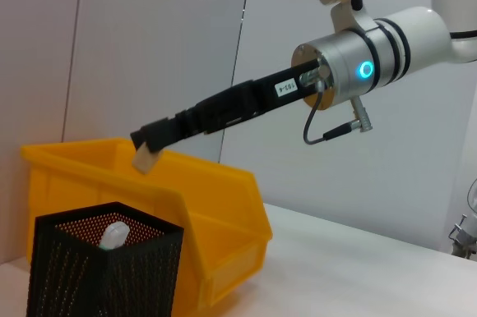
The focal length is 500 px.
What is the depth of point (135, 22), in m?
0.62
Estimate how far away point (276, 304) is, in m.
0.51
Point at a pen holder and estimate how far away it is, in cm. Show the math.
Position in the image: (86, 287)
Edge pixels: (31, 267), (177, 267)
Size in pixels = 177 - 31 = 146 px
True size ≈ 9.6 cm
Distance = focal length * true size / size in pixels = 500 * 9.6 / 146 = 32.9 cm
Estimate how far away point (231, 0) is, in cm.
85.5
